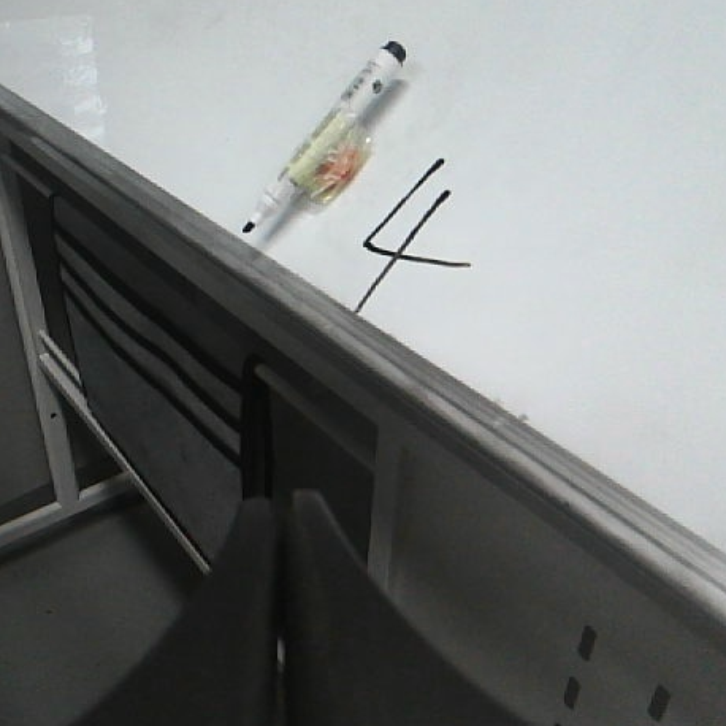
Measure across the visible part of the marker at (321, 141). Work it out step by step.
Actual span: about 13.6 cm
Edge pixels: (245, 232), (401, 46)
Span in pixels = sqrt((401 - 245)^2 + (232 - 46)^2) = 243 px
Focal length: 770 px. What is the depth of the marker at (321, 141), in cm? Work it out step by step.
Distance from the camera = focal length * actual span / span in pixels = 770 * 13.6 / 243 = 43.1 cm
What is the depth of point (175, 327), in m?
0.678
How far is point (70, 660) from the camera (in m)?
1.250
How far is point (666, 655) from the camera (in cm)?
33.6
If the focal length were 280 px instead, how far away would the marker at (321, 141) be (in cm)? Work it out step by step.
Distance from the camera = focal length * actual span / span in pixels = 280 * 13.6 / 243 = 15.7 cm
